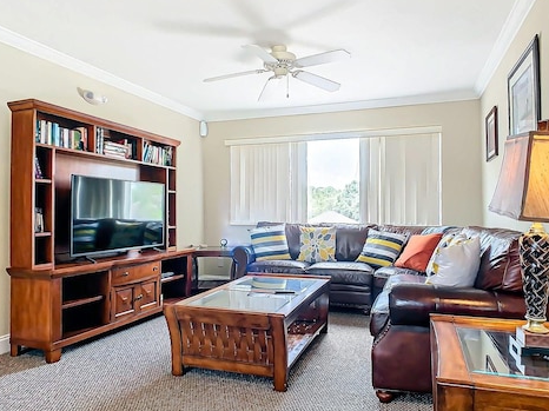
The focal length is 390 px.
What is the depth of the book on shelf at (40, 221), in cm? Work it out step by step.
Edges: (39, 207), (39, 232)
Real size ~ 19.4 cm
Size in the image = 232 - 207 = 25 px
Distance = focal length * real size / size in the image = 390 * 19.4 / 25 = 302.6 cm
